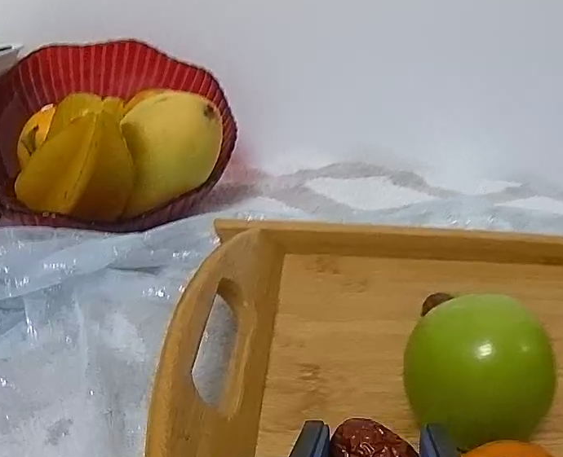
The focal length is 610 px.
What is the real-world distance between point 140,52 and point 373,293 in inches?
13.36

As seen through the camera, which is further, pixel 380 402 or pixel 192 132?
pixel 192 132

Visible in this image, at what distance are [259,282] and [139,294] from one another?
6.8cm

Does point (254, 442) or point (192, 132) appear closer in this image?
point (254, 442)

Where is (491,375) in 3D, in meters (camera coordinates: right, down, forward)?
(0.071, 0.050, 0.195)

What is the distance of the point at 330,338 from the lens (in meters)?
0.286

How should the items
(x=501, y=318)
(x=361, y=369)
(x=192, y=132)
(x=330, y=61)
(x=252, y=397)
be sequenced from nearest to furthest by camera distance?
(x=501, y=318), (x=252, y=397), (x=361, y=369), (x=192, y=132), (x=330, y=61)

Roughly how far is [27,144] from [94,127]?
0.106m

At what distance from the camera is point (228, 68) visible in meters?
0.591

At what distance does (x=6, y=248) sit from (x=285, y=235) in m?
0.168

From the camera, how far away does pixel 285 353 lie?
10.84 inches

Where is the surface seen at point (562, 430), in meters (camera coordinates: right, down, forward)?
(0.114, 0.083, 0.221)

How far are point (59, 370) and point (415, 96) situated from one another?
0.441 meters

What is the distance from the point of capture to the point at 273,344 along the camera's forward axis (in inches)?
11.14

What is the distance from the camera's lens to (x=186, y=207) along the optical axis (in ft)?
1.443

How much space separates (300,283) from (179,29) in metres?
0.351

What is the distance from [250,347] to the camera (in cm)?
26.8

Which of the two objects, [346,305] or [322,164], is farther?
[322,164]

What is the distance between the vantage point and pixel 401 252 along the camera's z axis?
360 millimetres

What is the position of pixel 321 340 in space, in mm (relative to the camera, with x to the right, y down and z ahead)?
(19, 53, 286)

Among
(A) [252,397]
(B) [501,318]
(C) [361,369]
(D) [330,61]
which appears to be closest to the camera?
(B) [501,318]

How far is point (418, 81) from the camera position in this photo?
582 mm

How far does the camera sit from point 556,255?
1.154 ft
